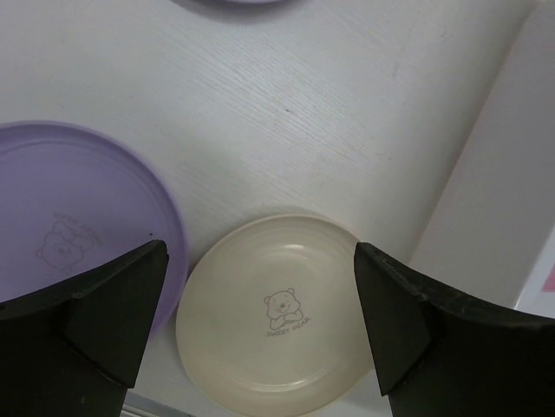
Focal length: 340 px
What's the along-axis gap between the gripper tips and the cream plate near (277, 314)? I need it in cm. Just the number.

4.9

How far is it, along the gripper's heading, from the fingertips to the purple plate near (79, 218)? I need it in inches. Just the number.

3.5

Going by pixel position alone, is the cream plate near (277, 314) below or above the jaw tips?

below

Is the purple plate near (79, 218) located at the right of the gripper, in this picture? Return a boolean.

false

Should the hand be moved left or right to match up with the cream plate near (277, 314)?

right

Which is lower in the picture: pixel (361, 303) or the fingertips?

pixel (361, 303)

